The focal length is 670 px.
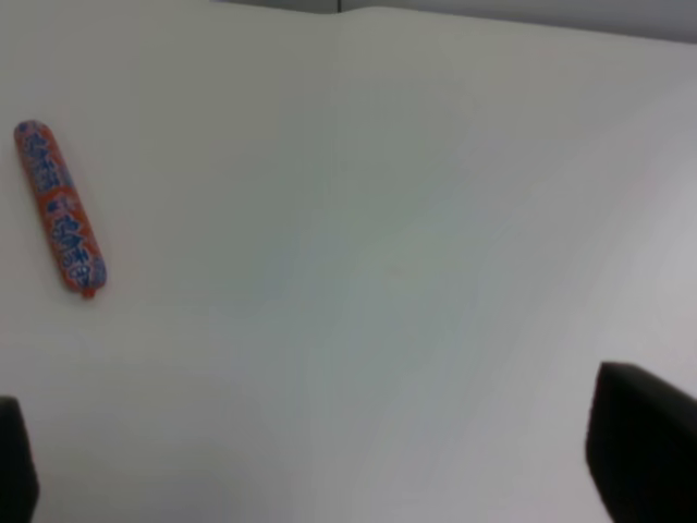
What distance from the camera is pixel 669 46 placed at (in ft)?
2.008

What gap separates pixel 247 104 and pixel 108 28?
0.157 metres

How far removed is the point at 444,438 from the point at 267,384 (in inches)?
4.31

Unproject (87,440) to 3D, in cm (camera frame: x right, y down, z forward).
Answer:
(-15.0, 9.3, 38.0)

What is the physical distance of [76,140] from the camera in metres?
0.511

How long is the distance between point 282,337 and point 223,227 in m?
0.099

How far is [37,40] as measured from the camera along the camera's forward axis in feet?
1.889

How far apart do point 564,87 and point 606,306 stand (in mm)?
219

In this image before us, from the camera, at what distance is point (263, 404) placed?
0.394m

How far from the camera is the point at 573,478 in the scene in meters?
0.373

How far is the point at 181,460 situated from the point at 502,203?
28.0cm

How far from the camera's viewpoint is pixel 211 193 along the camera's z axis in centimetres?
48.5

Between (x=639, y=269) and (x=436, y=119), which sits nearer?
(x=639, y=269)

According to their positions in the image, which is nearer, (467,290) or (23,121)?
(467,290)

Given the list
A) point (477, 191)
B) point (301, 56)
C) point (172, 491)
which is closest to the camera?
point (172, 491)

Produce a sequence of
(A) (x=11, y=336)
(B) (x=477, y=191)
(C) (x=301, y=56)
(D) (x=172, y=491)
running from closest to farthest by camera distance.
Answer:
(D) (x=172, y=491), (A) (x=11, y=336), (B) (x=477, y=191), (C) (x=301, y=56)

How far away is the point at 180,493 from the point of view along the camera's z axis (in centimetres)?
36.4

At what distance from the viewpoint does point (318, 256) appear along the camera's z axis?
1.496 ft

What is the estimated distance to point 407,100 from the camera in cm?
54.8

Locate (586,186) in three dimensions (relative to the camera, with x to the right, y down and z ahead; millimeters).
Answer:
(172, -66, 498)

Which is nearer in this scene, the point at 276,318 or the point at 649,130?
the point at 276,318

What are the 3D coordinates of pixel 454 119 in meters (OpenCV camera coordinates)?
(0.080, -0.125, 0.537)

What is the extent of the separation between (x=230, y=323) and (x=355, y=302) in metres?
0.081
